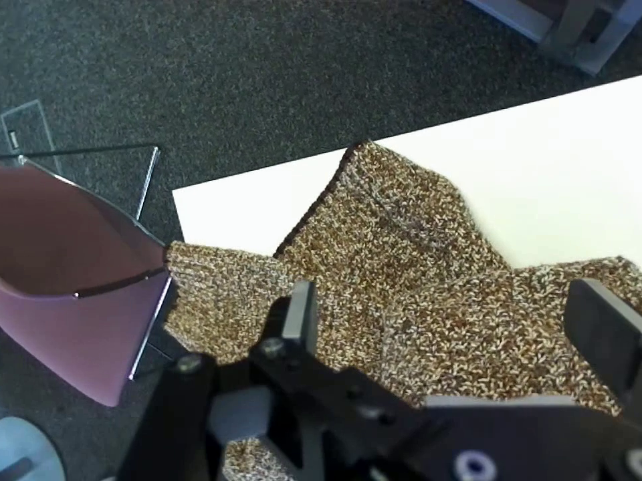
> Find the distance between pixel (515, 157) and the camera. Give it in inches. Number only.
14.1
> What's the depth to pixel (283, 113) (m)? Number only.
1.235
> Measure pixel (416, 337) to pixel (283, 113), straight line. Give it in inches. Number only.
40.0
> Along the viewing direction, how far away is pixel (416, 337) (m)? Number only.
0.322
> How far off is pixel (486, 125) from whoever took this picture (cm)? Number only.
36.3
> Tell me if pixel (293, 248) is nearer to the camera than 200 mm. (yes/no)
no
